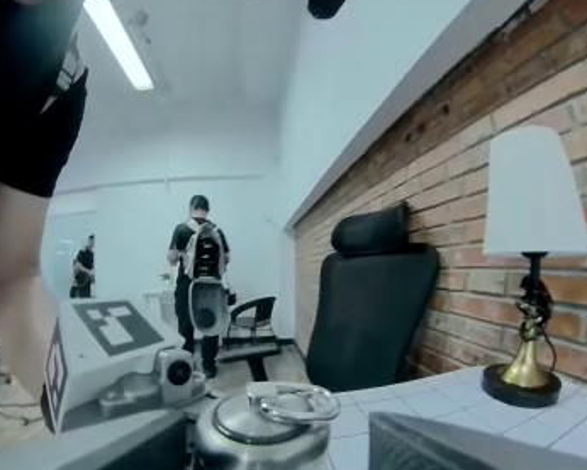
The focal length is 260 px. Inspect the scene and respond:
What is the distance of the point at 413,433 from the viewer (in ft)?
0.212

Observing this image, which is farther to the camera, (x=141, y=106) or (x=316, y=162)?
(x=141, y=106)

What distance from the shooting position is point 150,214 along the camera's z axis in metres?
2.905

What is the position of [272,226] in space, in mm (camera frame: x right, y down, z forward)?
(-259, -109, 3192)

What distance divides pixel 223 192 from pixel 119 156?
1480 mm

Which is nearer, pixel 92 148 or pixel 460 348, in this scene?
pixel 460 348

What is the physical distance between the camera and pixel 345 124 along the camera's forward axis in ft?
3.464

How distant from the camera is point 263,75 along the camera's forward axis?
2920mm

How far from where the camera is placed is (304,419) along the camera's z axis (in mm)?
82

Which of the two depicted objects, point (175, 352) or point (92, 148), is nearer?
point (175, 352)

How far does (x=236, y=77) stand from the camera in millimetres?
2891

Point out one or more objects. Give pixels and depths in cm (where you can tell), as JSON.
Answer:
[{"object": "wire ring", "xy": [294, 404]}, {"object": "steel lid", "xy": [263, 460], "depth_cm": 6.8}, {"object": "lamp", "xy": [535, 255]}]

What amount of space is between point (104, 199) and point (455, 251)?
3.600 metres

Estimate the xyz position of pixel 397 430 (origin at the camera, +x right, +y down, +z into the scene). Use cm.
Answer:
(3.7, 6.4, 6.9)

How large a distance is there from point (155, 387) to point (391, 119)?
3.120ft

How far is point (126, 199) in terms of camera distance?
2872mm

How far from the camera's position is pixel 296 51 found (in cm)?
204.0

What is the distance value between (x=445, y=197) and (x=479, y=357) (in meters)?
0.417
